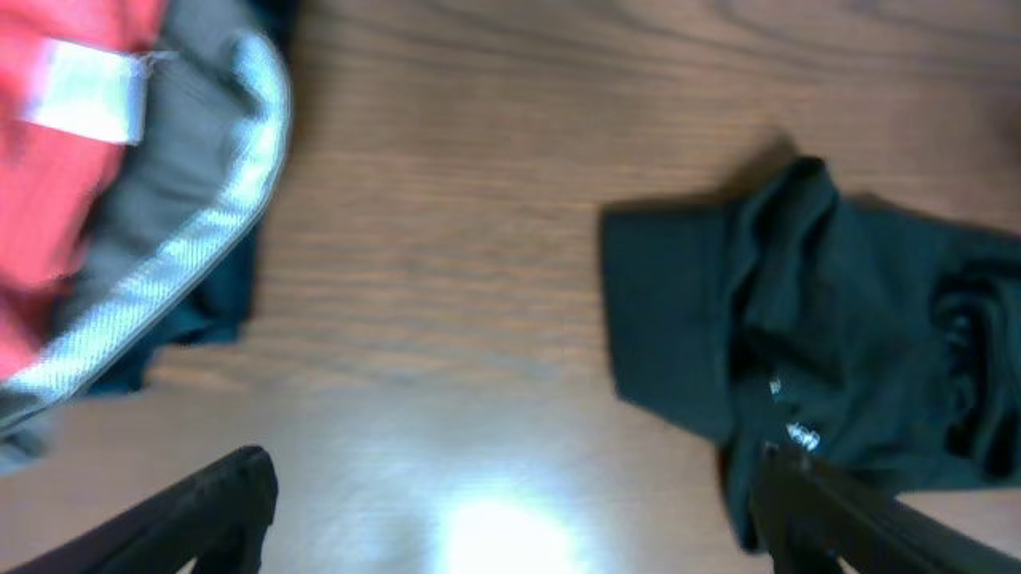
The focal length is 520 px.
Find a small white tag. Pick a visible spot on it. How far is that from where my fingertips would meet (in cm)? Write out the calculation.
Where the fingertips would meet: pixel (509, 470), depth: about 9.5 cm
Small white tag: pixel (86, 102), depth: about 19.5 cm
Ahead = object depth - fingertip depth = 19.5 - 9.5 = 10.0 cm
Right of the fingertips: about -16.2 cm
Down from the fingertips: about -10.4 cm
Total distance = sqrt(ahead^2 + right^2 + down^2) = sqrt(10.0^2 + (-16.2)^2 + (-10.4)^2) = 21.7 cm
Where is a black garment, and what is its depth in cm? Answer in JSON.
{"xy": [814, 311], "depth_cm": 30.9}
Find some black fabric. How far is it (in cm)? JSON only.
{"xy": [203, 321], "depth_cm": 26.8}
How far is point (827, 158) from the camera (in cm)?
34.9
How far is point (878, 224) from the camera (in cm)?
33.8
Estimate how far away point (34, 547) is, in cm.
29.6
